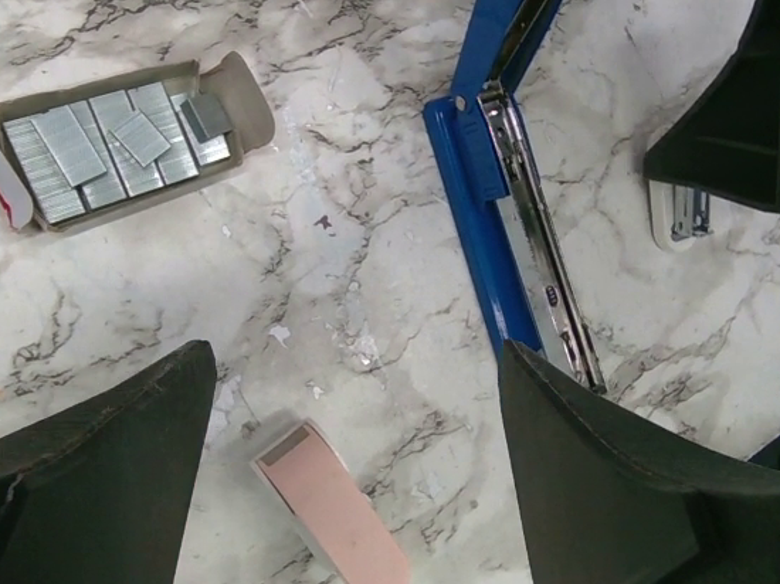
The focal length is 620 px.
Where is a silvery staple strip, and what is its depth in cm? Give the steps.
Position in the image: (176, 162)
Opposite edges: (145, 85), (183, 179)
Apparent size = √((183 - 145)² + (179 - 85)²) = 101 px
Actual size ≈ 3.4 cm
Depth = focal length · actual size / apparent size = 620 · 3.4 / 101 = 20.9 cm
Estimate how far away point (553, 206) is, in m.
0.292
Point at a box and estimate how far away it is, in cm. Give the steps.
Position in the image: (226, 81)
Opposite edges: (107, 78), (138, 209)
Apparent size = √((138 - 107)² + (209 - 78)²) = 135 px
Actual size ≈ 4.4 cm
Depth = focal length · actual size / apparent size = 620 · 4.4 / 135 = 20.2 cm
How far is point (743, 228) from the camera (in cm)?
35.1
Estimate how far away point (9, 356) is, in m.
0.198
